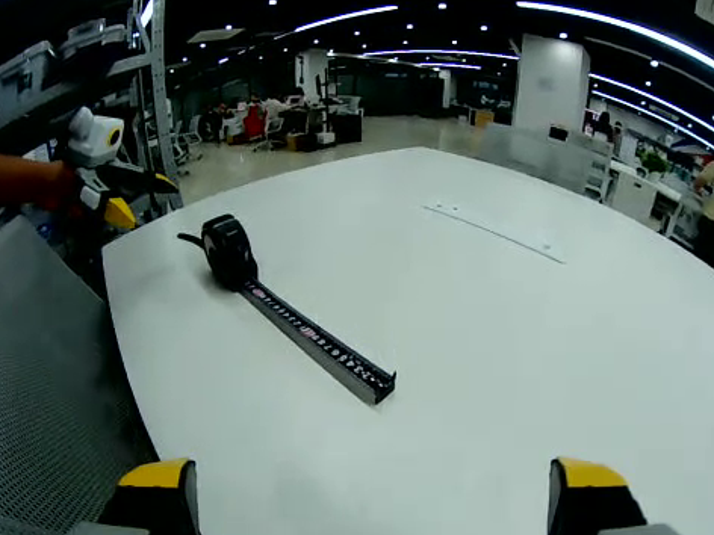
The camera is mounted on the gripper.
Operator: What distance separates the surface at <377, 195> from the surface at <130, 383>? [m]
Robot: Best guess: 0.579 m.
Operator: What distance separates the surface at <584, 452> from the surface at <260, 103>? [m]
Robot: Best guess: 5.856 m.
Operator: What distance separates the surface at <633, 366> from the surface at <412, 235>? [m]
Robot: Best guess: 0.387 m.
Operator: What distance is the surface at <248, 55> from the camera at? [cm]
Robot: I'd say 518.9 cm.
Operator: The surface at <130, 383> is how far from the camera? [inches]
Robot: Depth: 10.2 in.
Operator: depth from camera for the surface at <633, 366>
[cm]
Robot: The depth is 26.2 cm.
